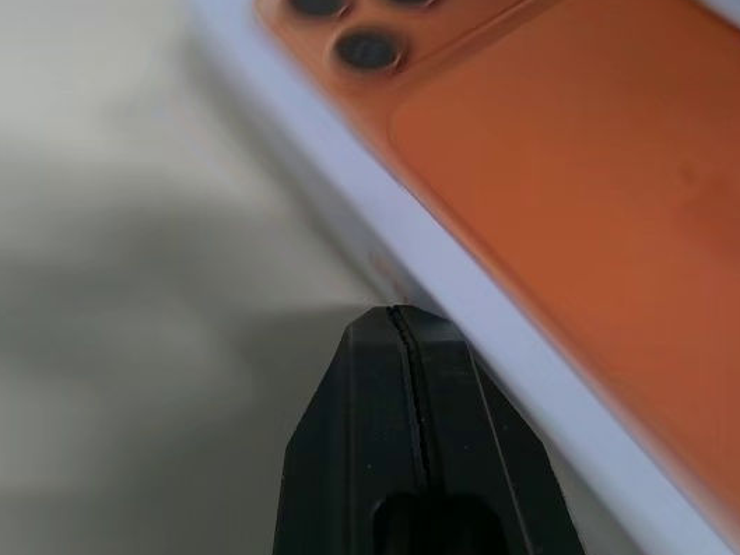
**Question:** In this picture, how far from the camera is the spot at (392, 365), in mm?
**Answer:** The range from the camera to the spot at (392, 365) is 70 millimeters.

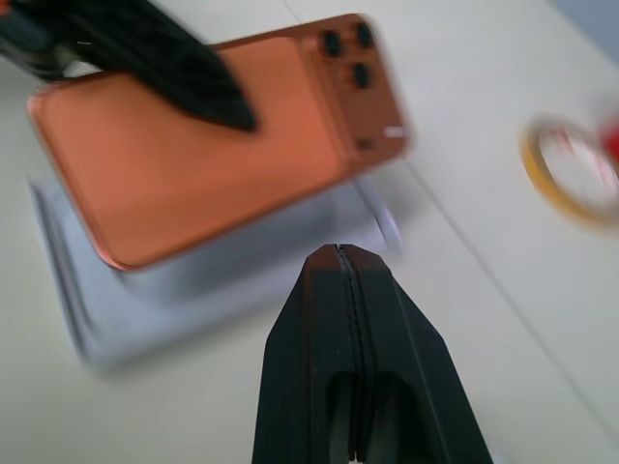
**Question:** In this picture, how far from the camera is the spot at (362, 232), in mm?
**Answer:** The range from the camera to the spot at (362, 232) is 259 millimeters.

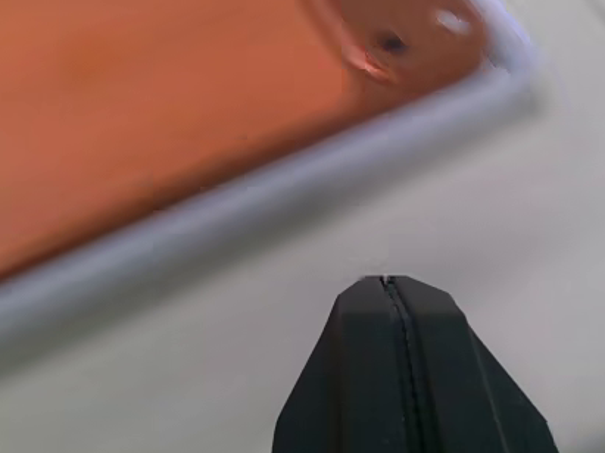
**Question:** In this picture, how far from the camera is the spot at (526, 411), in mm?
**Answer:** The range from the camera to the spot at (526, 411) is 64 millimeters.

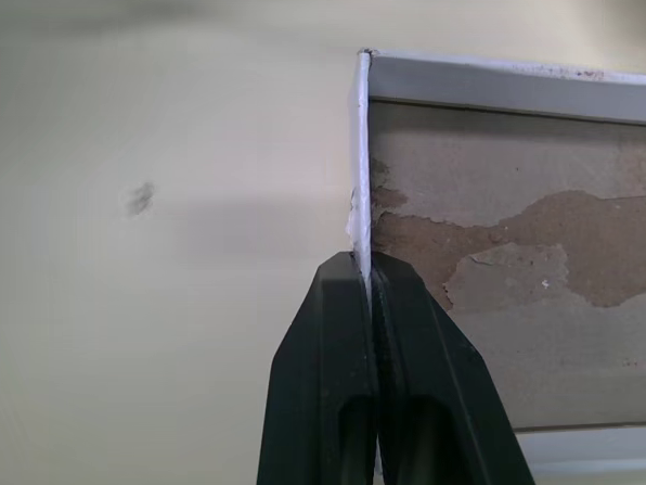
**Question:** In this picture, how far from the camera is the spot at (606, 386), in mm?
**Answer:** The range from the camera to the spot at (606, 386) is 117 millimeters.

